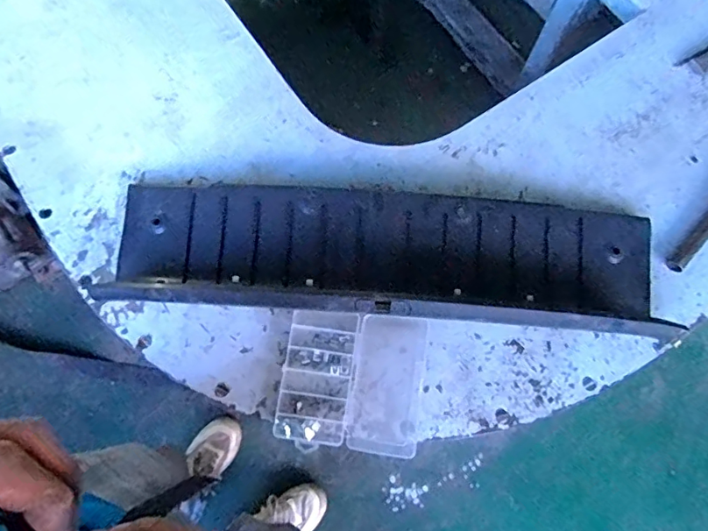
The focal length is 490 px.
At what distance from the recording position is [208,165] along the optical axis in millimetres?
867

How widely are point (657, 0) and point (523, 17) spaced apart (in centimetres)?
59.3

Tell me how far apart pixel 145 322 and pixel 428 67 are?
131.3cm

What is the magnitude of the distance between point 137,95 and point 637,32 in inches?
38.50

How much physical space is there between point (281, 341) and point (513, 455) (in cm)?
78.2

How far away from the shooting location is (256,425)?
1225 millimetres

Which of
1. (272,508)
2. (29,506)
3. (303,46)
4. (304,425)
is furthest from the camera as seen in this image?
(303,46)

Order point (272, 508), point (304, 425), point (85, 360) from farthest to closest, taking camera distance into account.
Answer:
point (85, 360) → point (272, 508) → point (304, 425)

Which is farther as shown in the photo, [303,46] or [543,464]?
[303,46]

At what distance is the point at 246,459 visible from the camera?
1195 mm

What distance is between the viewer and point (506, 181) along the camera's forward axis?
879 mm

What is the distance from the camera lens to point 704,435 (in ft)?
4.250

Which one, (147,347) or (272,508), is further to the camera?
(272,508)

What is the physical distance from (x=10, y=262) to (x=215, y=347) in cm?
64.3

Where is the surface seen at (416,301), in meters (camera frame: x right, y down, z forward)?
(0.089, 0.052, 0.701)

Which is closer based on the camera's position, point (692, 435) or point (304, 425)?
point (304, 425)

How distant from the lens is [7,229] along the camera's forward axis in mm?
1154

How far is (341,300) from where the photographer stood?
70.4cm

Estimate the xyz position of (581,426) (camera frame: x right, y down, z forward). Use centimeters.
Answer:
(57.7, 40.8, 125.1)

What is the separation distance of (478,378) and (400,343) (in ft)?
0.438

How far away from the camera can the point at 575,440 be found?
1231mm

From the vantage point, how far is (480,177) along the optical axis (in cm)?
88.0

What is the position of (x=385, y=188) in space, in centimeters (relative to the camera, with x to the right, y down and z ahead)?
(5.6, -13.4, 85.9)
